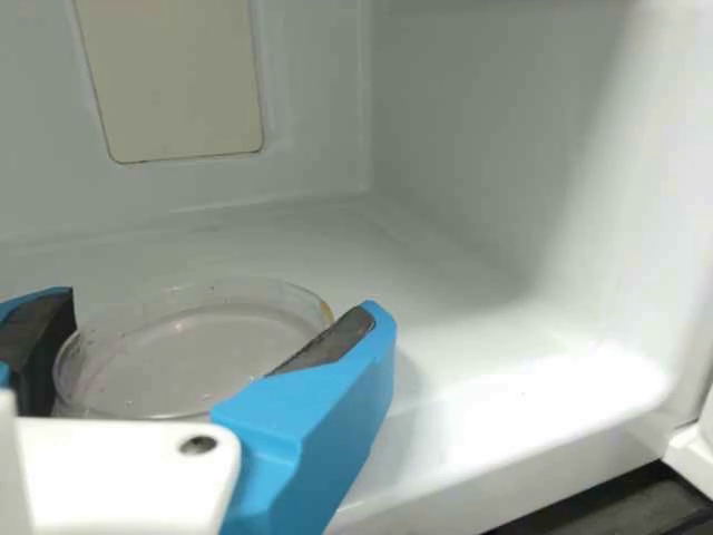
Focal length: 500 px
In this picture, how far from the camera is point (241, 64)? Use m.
Seen from the camera, point (241, 64) lies at a depth of 0.330 m.

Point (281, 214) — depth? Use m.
Relative to the camera, point (281, 214) sits at a depth of 0.355 m.

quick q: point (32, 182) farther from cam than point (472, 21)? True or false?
True

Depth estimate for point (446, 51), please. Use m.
In this image, the depth of point (446, 51) is roughly 0.276 m.

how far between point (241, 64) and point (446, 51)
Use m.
As the crow flies, point (241, 64) to point (446, 51) is 0.136 m.

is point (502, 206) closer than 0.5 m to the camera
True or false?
True

